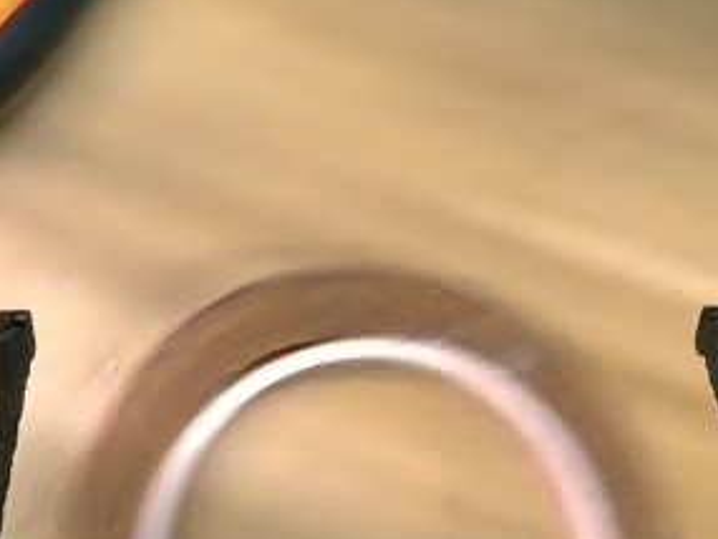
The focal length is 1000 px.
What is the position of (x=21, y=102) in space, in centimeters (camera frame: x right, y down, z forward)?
(-5.7, -2.8, 16.2)

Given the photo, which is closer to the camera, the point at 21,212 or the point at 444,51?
the point at 21,212

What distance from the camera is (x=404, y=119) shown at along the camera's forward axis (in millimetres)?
186

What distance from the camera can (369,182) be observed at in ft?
0.59

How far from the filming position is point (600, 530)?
175 mm

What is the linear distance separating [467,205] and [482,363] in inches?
1.16

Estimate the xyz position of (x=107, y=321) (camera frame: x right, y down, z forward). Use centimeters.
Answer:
(-4.1, 0.8, 15.8)

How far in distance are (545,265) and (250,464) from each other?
0.07 m

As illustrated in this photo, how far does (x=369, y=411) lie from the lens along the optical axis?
6.65 inches

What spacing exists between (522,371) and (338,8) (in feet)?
0.25

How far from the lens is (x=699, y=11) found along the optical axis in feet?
0.71

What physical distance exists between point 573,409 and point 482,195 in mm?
42

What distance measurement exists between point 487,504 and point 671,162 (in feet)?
0.26

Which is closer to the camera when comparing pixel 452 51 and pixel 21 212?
pixel 21 212

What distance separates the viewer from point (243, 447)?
0.529 feet

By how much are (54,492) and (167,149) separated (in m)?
0.06

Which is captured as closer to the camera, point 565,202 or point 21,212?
point 21,212

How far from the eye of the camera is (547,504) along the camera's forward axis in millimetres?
174

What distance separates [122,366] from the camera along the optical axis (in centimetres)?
15.7

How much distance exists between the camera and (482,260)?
0.18m

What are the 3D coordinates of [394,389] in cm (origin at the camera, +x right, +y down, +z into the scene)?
(0.6, 2.0, 17.1)
